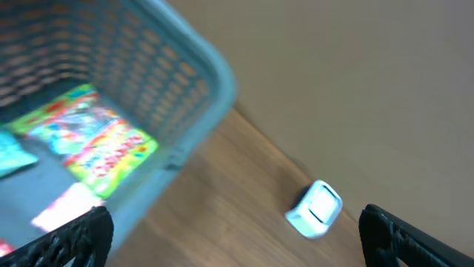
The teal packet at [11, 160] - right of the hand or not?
Nope.
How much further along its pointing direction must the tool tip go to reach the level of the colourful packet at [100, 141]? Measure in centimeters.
Approximately 29.6 centimeters.
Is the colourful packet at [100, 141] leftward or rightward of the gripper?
Left.
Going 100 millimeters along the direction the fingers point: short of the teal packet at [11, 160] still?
Yep.
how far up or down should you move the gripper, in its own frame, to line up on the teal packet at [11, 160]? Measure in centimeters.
Down by 11.6 centimeters.
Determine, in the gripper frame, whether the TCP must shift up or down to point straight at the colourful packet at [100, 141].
Down.
